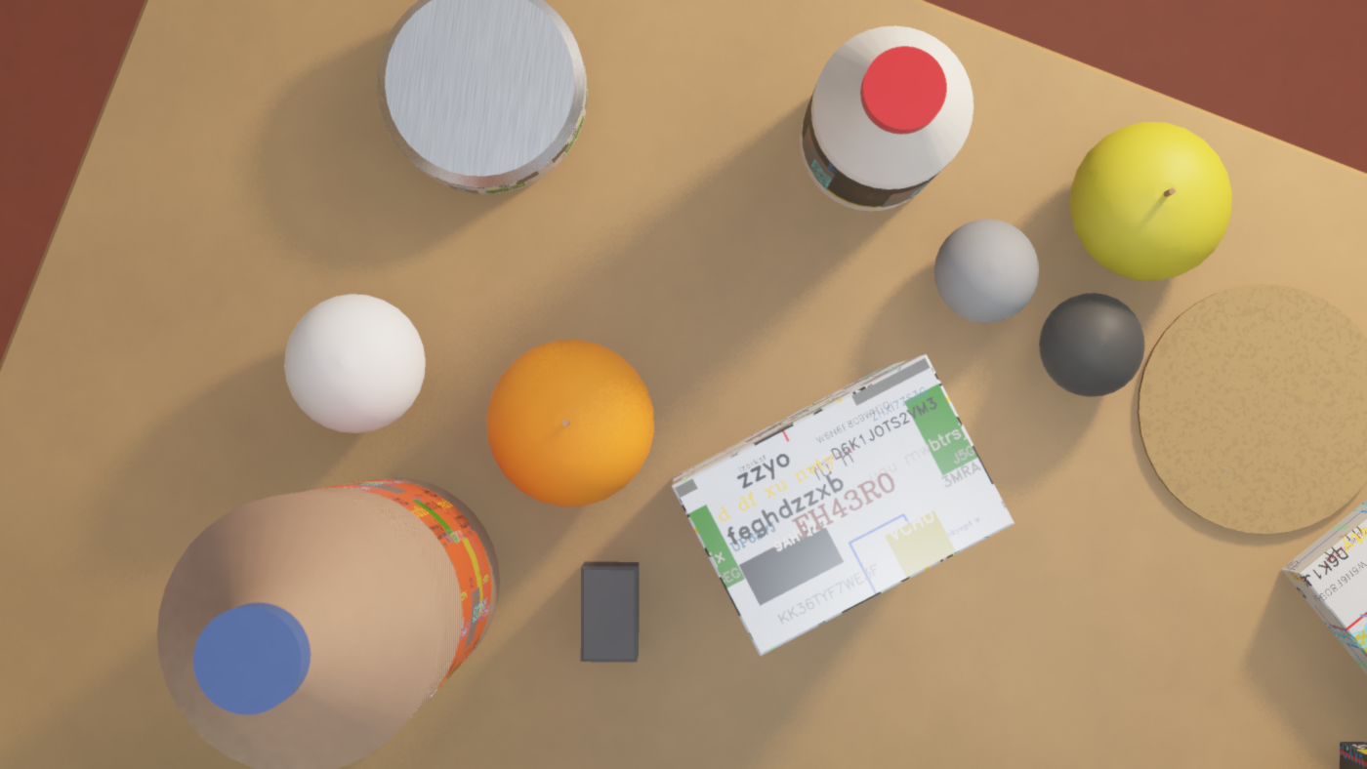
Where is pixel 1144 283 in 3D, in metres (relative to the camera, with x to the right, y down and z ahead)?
(0.194, -0.043, 0.923)

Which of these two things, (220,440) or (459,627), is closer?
(459,627)

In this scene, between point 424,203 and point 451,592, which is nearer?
point 451,592

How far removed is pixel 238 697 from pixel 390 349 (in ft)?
0.923

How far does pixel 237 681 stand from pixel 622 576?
0.294 meters

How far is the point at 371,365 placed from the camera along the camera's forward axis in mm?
867

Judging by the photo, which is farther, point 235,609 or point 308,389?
point 308,389

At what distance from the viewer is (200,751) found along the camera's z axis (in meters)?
0.919

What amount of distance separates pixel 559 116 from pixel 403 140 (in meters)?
0.064

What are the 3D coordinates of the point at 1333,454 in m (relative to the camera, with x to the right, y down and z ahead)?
(0.272, 0.029, 0.917)

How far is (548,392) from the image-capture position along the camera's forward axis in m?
0.861

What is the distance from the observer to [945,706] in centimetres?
91.9

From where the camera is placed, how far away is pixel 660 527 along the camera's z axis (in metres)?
0.921

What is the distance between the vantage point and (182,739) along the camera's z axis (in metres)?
0.919

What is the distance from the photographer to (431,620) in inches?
26.99

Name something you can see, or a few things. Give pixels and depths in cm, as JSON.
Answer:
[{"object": "box", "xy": [841, 502], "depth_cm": 74.8}, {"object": "ball", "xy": [986, 270], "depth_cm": 88.0}]

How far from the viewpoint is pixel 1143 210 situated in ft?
2.837

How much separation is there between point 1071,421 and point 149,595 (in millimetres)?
394
